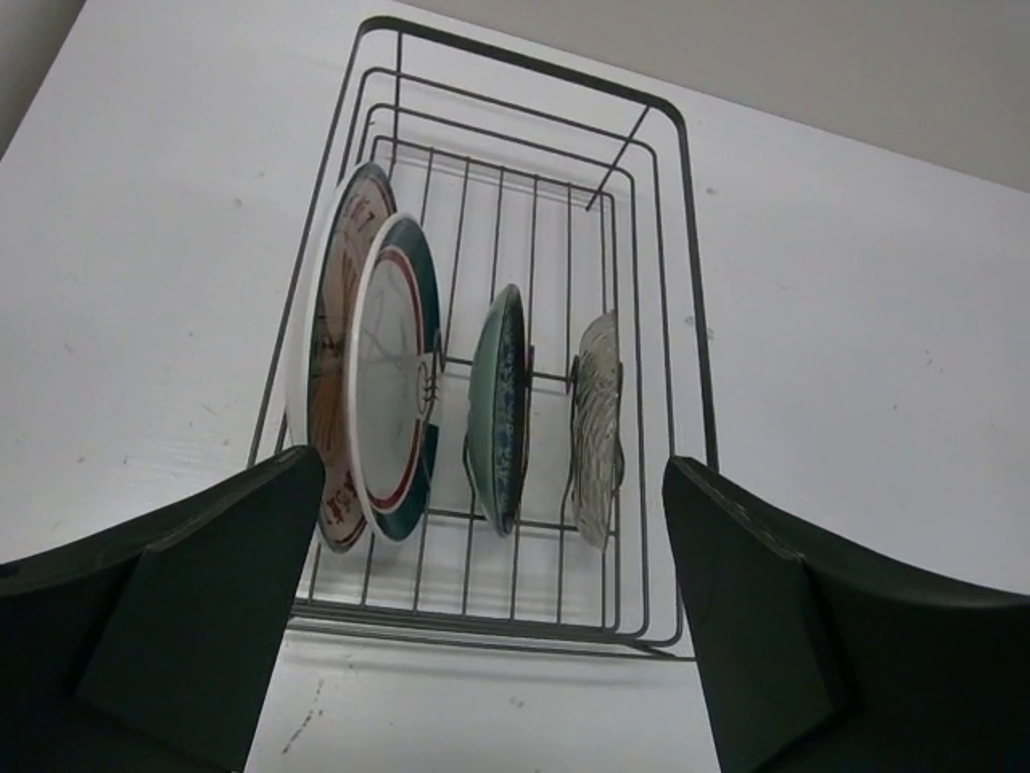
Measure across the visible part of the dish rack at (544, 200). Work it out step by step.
Physical size ≈ 41.3 cm
Edge pixels: (458, 644), (538, 59)
Size in the image = √((538 - 458)² + (644 - 59)²) = 590 px
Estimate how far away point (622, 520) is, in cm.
45.7
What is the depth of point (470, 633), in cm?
39.6
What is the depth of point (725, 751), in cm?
10.5
